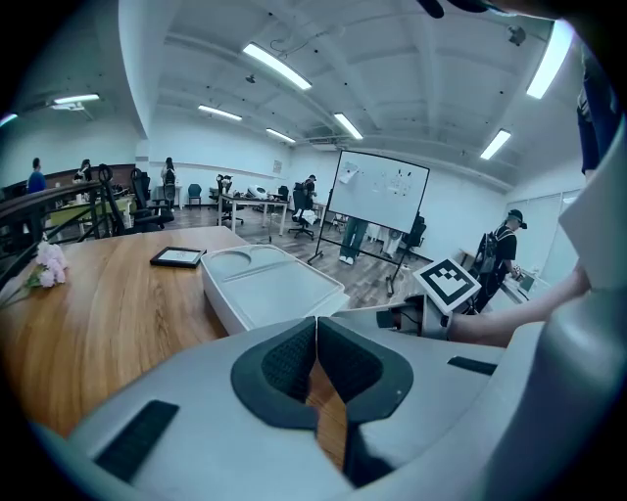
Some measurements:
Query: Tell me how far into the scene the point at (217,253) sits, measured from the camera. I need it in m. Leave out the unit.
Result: 0.30
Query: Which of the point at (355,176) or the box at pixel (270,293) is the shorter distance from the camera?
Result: box at pixel (270,293)
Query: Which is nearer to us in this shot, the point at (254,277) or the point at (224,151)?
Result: point at (254,277)
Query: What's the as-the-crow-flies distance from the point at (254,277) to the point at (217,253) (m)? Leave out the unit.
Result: 0.12
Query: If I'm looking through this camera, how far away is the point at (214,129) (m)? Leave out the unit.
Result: 3.75
